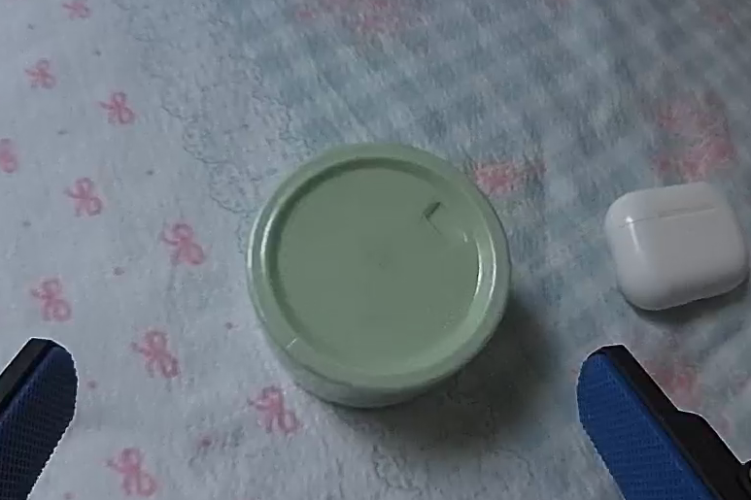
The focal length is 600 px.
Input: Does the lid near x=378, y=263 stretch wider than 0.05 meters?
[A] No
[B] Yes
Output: B
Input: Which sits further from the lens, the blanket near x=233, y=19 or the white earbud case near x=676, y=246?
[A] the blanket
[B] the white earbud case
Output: A
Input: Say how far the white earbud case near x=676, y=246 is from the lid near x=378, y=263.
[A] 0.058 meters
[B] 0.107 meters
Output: B
